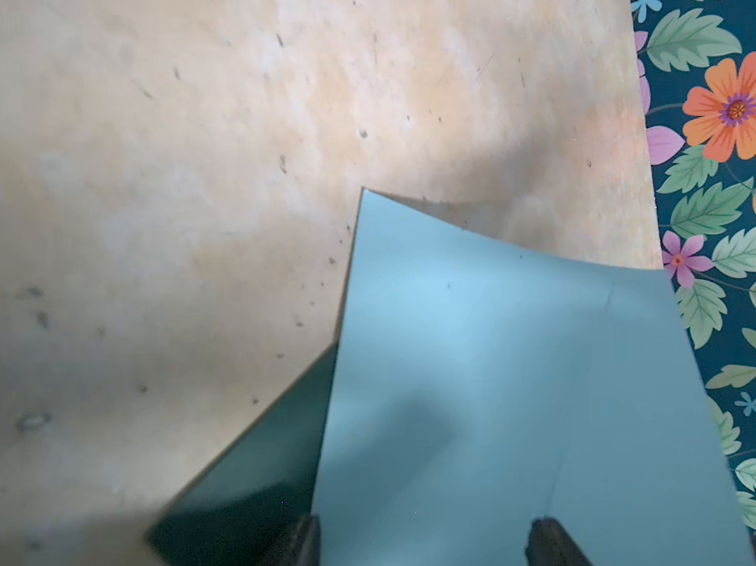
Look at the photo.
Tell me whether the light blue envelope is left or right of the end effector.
right
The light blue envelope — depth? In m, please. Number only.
0.15
